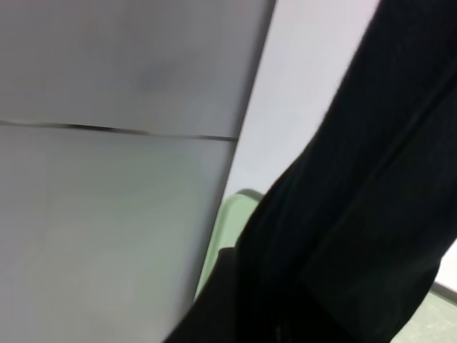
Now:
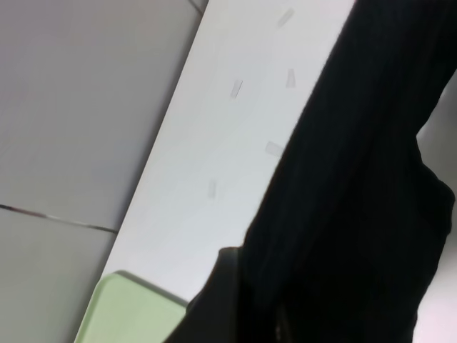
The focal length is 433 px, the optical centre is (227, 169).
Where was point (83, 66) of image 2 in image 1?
out of view
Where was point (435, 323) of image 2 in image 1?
out of view
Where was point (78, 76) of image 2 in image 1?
out of view
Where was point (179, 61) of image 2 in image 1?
out of view
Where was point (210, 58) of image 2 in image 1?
out of view
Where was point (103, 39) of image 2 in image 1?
out of view
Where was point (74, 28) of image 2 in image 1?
out of view
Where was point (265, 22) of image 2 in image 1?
out of view
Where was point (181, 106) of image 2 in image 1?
out of view
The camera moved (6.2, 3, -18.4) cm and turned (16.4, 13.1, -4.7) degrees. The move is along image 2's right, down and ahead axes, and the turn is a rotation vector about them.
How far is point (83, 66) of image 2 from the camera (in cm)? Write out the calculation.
Match in image 1: out of view, so can't triangulate
Depth ≈ 60.5 cm
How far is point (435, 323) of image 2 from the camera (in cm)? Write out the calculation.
Match in image 1: out of view, so can't triangulate
Depth ≈ 47.7 cm
